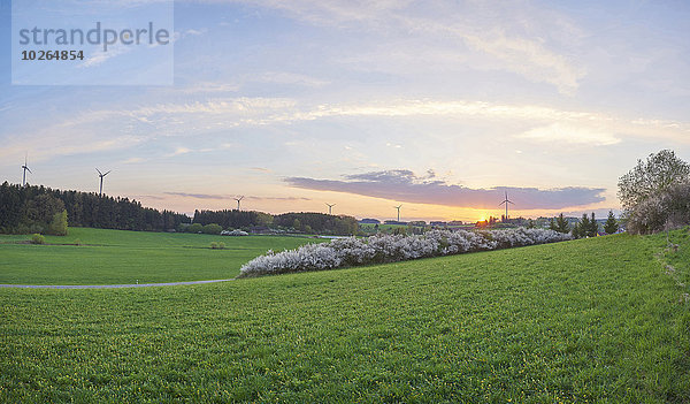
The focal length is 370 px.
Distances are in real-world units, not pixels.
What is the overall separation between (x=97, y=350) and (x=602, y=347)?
12.2 metres

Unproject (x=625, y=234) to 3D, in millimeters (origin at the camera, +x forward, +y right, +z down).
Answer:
(32469, 24431, 2809)

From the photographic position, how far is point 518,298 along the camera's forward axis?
1256 centimetres

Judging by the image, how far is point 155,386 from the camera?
7625 millimetres

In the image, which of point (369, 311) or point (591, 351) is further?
point (369, 311)

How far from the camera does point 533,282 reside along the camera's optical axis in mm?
14750

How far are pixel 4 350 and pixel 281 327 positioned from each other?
7288mm

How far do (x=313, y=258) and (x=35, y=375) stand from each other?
2353 cm

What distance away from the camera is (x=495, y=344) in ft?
28.1

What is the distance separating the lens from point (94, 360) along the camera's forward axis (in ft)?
29.6

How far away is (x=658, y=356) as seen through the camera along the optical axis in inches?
287

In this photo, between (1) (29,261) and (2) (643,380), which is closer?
(2) (643,380)

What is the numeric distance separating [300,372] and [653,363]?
6.91m

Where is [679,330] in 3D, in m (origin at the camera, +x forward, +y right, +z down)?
(8.23, 7.38, 2.85)

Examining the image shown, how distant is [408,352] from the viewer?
859cm

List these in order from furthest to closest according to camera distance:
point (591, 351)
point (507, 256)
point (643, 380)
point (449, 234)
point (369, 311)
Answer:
point (449, 234), point (507, 256), point (369, 311), point (591, 351), point (643, 380)

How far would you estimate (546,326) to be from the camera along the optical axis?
935 cm

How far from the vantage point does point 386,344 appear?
9219 mm

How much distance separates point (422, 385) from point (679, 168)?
1745 inches

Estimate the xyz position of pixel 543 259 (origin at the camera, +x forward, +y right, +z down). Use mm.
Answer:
(21141, 11269, 3266)

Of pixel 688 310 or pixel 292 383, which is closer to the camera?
pixel 292 383

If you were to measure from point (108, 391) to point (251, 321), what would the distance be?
16.8 ft

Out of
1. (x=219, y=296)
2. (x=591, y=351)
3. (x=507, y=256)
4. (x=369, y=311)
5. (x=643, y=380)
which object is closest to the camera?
(x=643, y=380)
